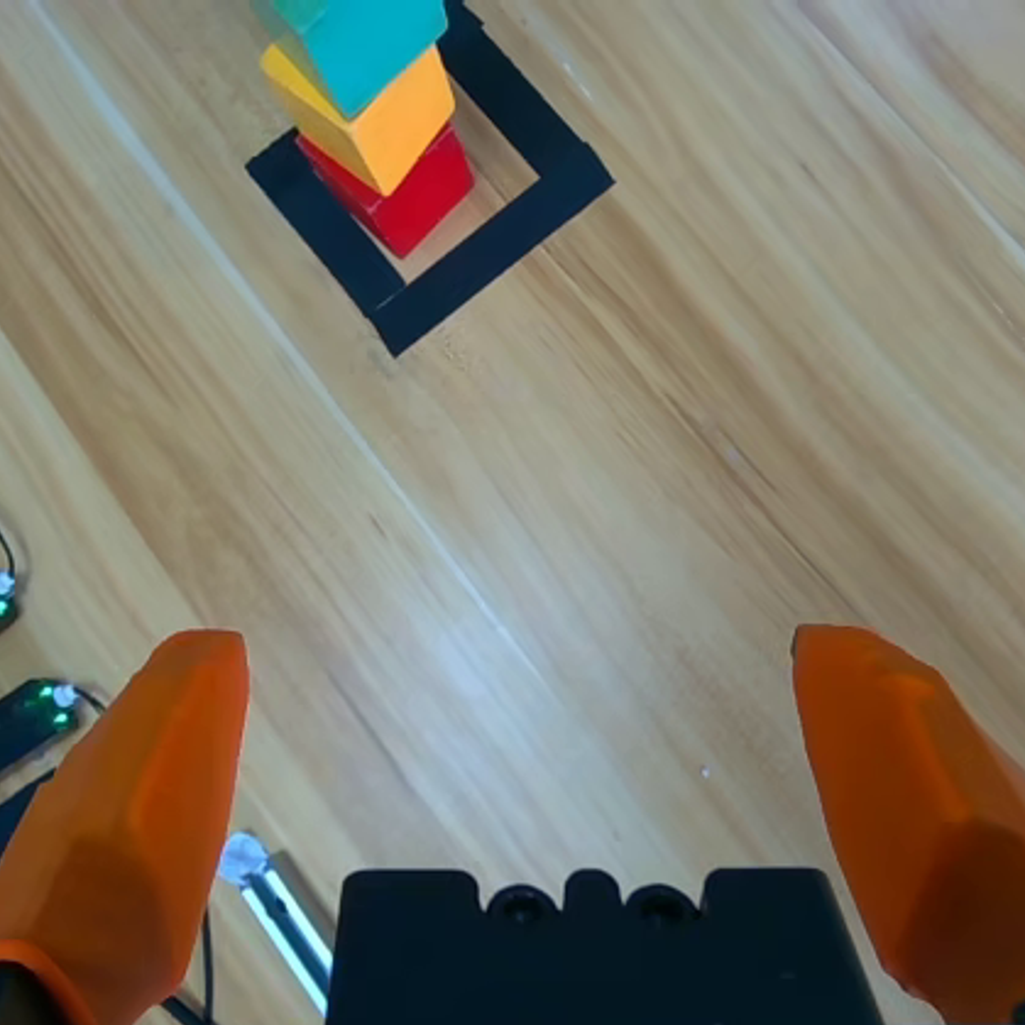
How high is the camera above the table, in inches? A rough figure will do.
It's 13 inches up.

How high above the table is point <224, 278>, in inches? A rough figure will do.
It's 0 inches up.

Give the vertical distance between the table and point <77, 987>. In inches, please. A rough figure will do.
It's 10 inches up.

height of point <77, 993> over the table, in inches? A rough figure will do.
It's 10 inches up.

